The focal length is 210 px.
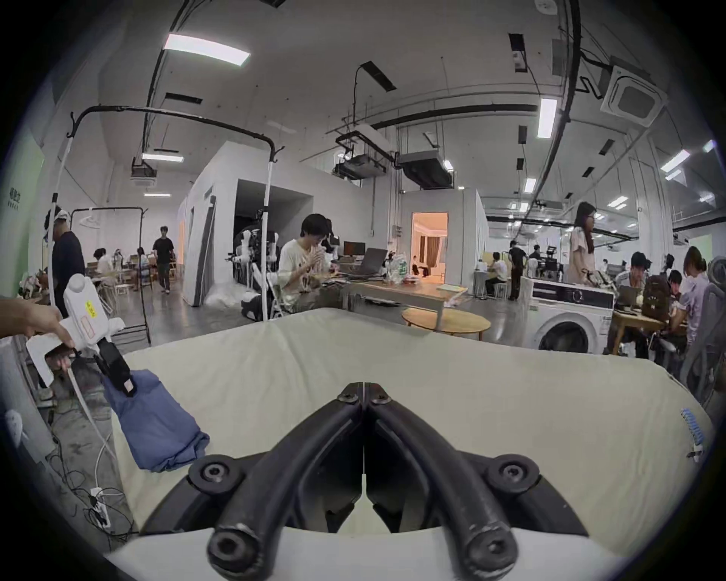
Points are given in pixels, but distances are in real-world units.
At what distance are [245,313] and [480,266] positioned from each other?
5.649 metres

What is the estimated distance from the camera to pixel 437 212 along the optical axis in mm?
5733

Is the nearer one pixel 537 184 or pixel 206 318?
pixel 206 318

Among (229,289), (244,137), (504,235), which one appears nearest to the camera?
(229,289)

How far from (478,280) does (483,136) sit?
4283 mm

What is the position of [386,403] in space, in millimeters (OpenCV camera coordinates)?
(10, 49, 84)

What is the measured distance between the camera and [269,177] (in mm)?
854

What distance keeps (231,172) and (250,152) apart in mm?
632

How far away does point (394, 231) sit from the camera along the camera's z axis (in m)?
6.141

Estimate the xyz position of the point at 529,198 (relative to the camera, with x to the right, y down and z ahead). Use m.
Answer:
(5.449, -3.016, 5.251)

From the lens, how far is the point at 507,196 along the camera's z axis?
564.2 cm

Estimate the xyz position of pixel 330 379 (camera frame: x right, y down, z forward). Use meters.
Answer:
(-0.084, 0.230, 0.524)

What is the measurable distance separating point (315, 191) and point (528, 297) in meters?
4.933

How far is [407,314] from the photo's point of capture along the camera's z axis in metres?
1.816

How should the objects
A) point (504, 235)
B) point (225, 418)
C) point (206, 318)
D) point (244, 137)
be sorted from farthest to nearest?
point (504, 235) → point (244, 137) → point (206, 318) → point (225, 418)

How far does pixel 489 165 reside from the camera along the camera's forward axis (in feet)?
17.029

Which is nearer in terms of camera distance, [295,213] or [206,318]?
[206,318]

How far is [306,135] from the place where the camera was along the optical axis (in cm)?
534.3

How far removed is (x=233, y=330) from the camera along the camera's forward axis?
0.772 metres

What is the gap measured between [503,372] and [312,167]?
5.450m

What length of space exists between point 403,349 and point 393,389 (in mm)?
269

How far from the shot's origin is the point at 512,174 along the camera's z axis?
5094 millimetres
